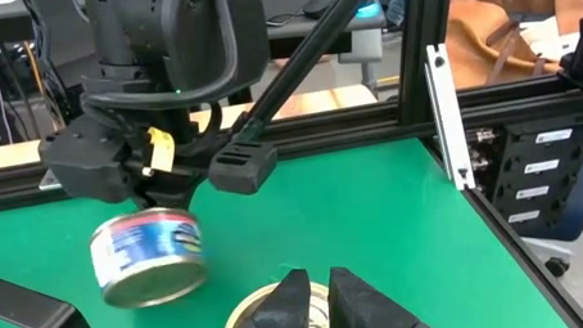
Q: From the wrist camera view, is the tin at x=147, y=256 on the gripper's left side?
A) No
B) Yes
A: B
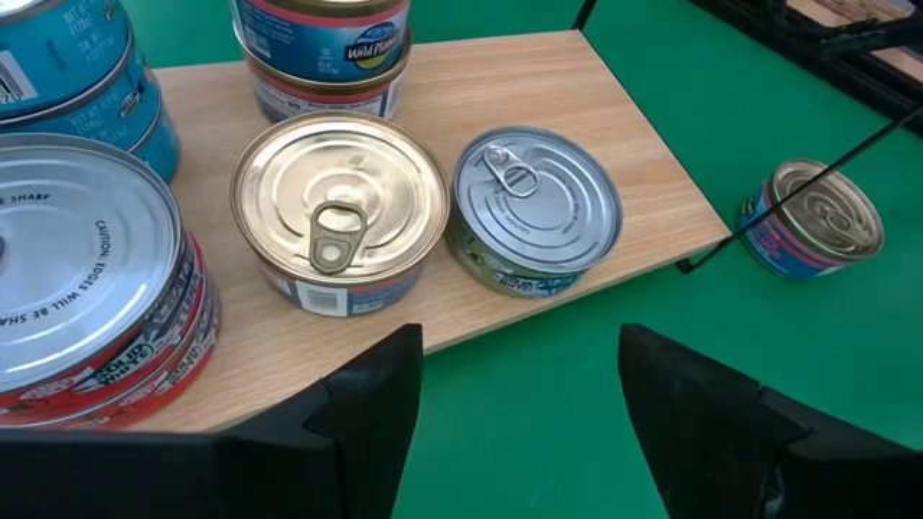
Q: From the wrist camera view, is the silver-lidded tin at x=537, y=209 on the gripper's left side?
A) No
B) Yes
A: A
